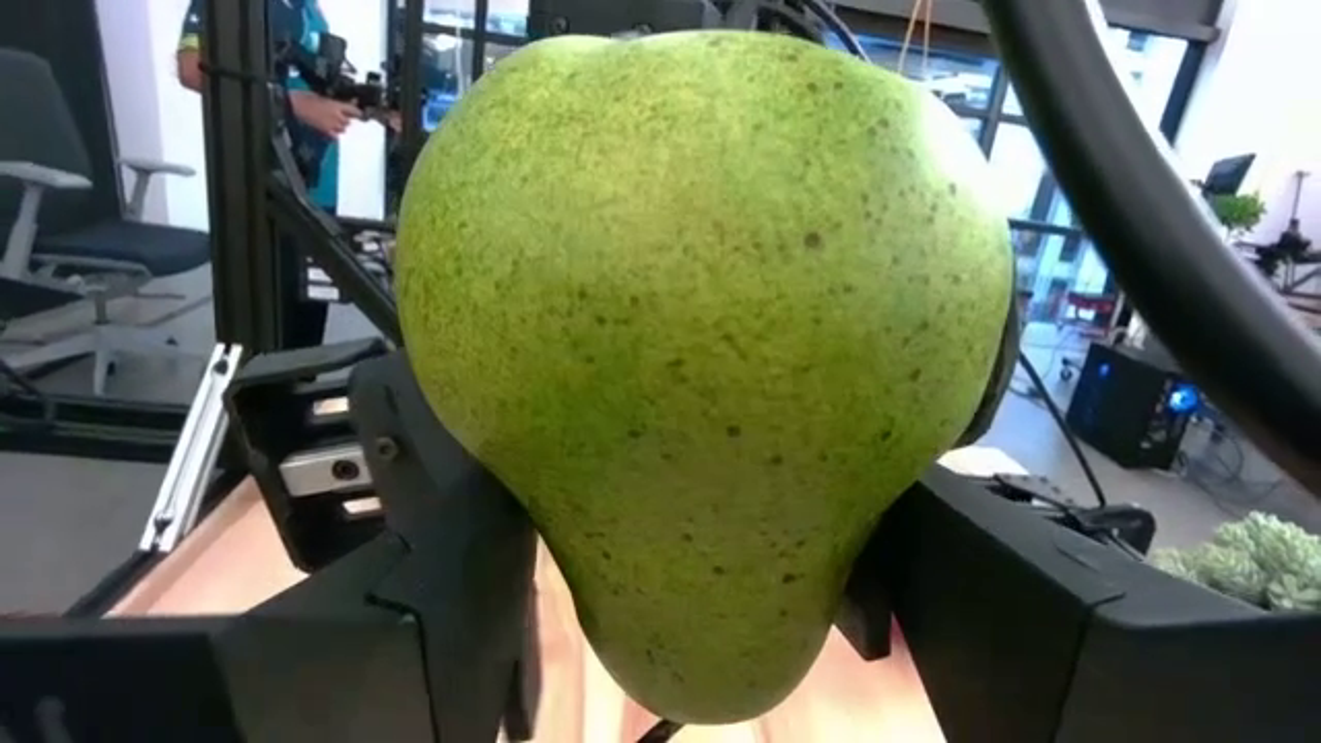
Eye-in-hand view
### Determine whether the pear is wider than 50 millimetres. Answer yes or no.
yes

